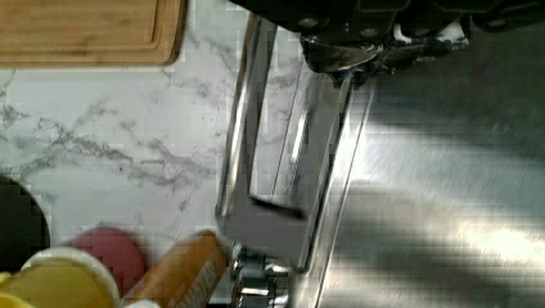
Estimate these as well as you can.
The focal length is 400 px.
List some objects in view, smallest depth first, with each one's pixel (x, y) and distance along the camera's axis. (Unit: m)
1. yellow container: [54, 277], 0.352 m
2. orange bottle: [187, 276], 0.368 m
3. wooden cutting board: [32, 32], 0.426 m
4. red round container: [113, 248], 0.431 m
5. black round object: [25, 232], 0.462 m

